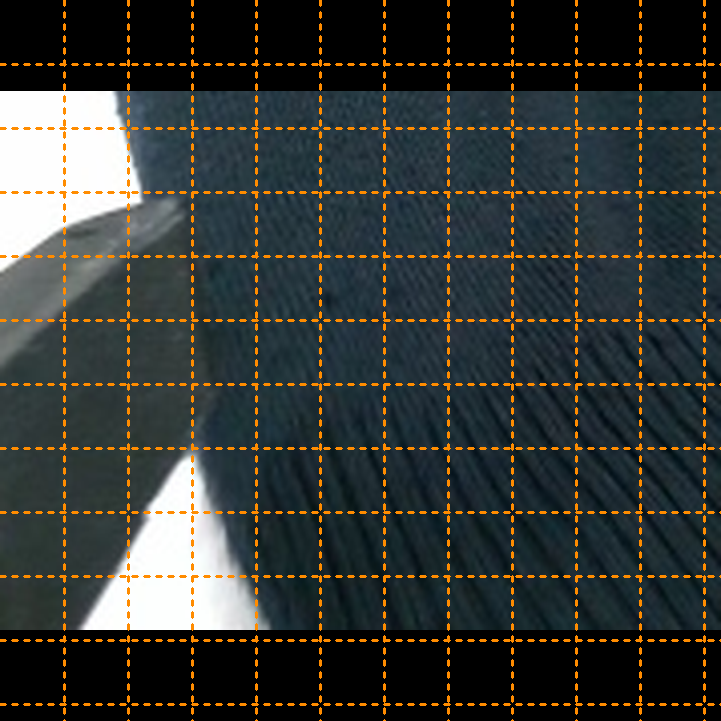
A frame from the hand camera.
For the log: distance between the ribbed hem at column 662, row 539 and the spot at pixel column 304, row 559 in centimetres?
Somewhere around 3.6 centimetres.
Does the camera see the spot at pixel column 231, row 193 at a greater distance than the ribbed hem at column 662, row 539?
yes
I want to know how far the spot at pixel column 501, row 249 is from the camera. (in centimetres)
Maybe 12.4 centimetres.
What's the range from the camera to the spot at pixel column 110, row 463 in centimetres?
Looks like 7.2 centimetres.
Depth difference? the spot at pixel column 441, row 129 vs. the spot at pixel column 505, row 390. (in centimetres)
5.0 centimetres more distance.
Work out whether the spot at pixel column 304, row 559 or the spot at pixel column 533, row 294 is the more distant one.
The spot at pixel column 533, row 294 sits farther back.
